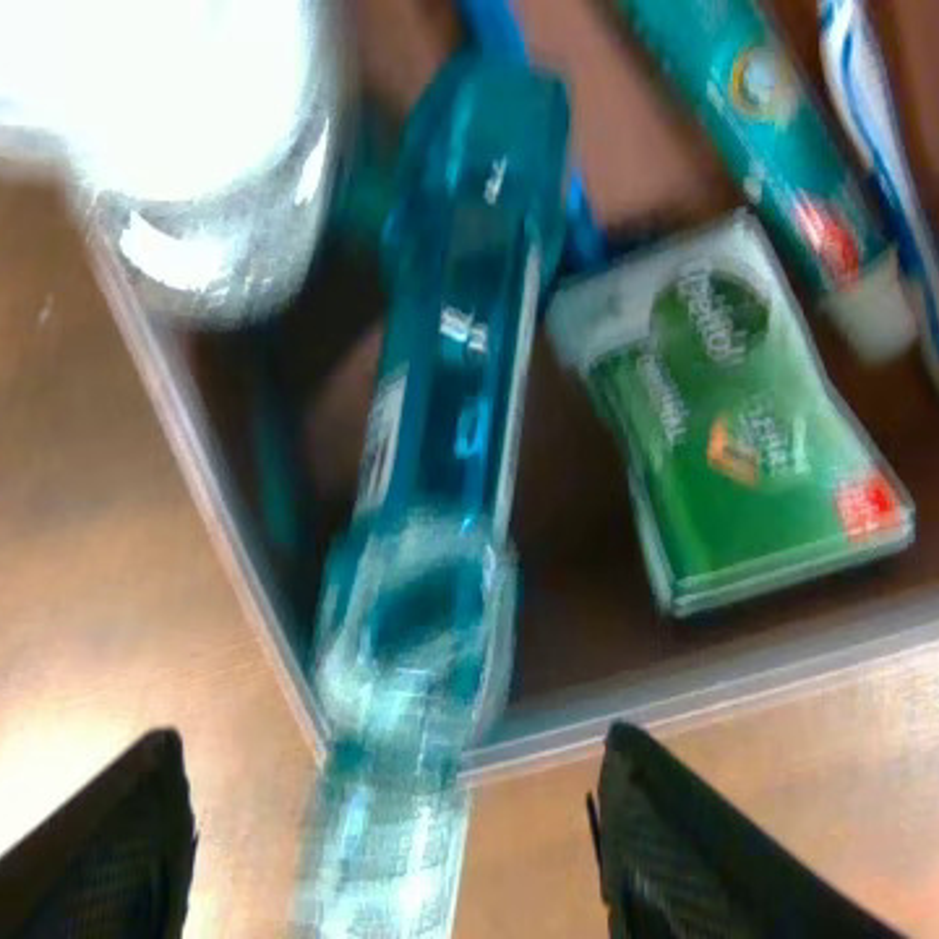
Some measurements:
the green packet seen at (773, 504) L/R of the jaws: Right.
fingertips to the teal toothpaste tube seen at (820, 223) along approach axis: 156 millimeters.
the toothbrush seen at (854, 63) left/right of gripper: Right.
the teal toothpaste tube seen at (820, 223) L/R of the jaws: Right.
TCP approach offset of the blue Listerine mouthwash bottle seen at (418, 572): 52 millimeters.
Vertical direction from the tool axis to the teal toothpaste tube seen at (820, 223) in wrist view: Up.
sideways move to the blue Listerine mouthwash bottle seen at (418, 572): Right 3 millimeters.
